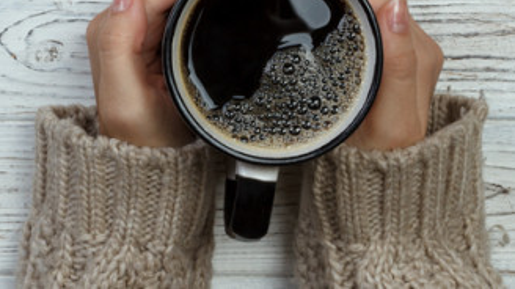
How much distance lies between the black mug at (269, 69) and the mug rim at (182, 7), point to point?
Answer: 53 mm
